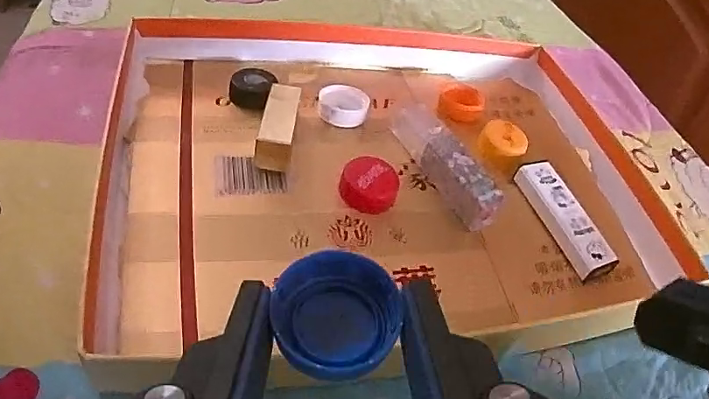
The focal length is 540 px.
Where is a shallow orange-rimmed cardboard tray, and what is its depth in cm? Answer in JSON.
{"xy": [107, 157], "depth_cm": 23.3}
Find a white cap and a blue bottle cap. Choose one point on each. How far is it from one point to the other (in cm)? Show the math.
White cap: pixel (344, 105), depth ≈ 31.4 cm
Blue bottle cap: pixel (334, 318), depth ≈ 12.5 cm
Gap in the image plane ≈ 6.9 cm
Depth gap = 31.4 - 12.5 = 18.9 cm
Distance = sqrt(gap in the image plane^2 + depth gap^2) = sqrt(6.9^2 + 18.9^2) = 20.1 cm
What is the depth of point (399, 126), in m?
0.31
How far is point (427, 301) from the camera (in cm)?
11.1
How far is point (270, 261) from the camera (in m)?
0.24
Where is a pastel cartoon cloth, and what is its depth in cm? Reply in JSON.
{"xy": [28, 105], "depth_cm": 28.1}
